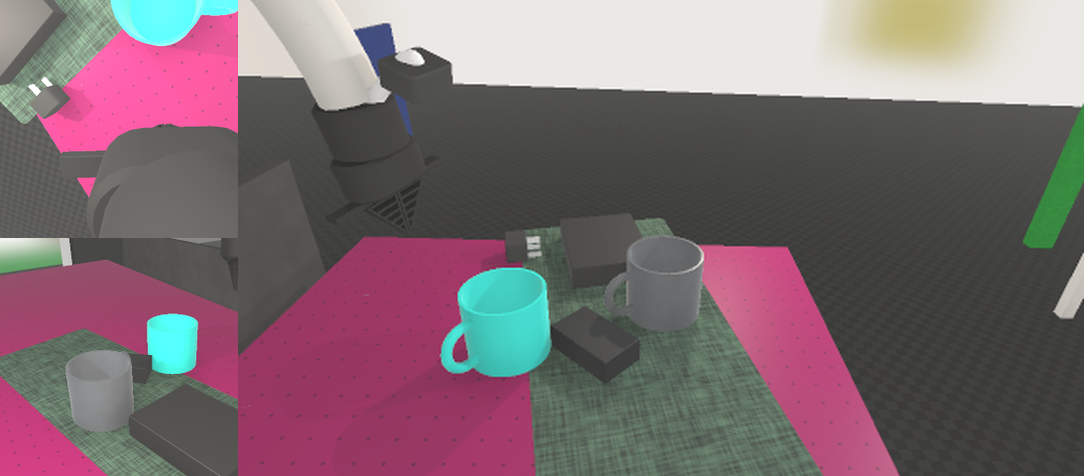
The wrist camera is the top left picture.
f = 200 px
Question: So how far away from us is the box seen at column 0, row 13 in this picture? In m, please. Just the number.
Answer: 0.259

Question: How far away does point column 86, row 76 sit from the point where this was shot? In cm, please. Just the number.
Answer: 29.1

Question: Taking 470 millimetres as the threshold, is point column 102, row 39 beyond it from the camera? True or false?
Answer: False.

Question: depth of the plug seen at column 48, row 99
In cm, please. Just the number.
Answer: 28.1

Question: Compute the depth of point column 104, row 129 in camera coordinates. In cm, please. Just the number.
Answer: 31.4

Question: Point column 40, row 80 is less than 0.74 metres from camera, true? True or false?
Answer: True.

